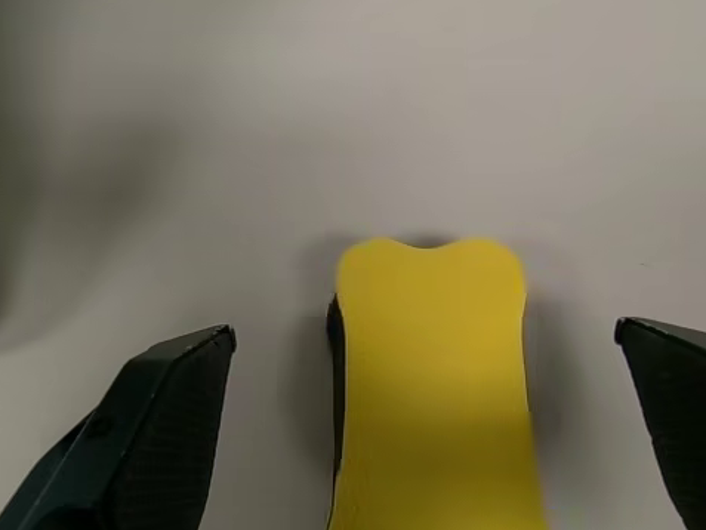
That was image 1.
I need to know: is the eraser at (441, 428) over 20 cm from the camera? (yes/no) no
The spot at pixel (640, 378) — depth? ~9.3 cm
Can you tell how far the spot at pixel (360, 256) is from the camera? ~11.0 cm
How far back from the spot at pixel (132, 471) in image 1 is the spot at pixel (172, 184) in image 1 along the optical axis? ~6.1 cm
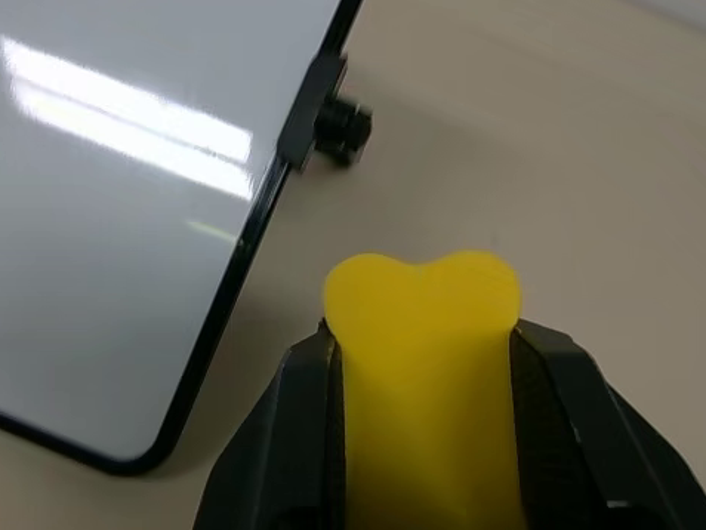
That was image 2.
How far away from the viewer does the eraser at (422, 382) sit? ~8.8 cm
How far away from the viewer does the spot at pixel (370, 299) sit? ~9.5 cm
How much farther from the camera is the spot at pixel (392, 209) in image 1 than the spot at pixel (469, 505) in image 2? 4.5 cm
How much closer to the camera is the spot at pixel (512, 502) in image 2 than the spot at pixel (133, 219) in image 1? 3.9 cm
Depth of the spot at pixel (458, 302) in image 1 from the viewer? ~10.8 cm
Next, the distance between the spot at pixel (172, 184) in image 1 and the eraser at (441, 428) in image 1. ~7.5 cm
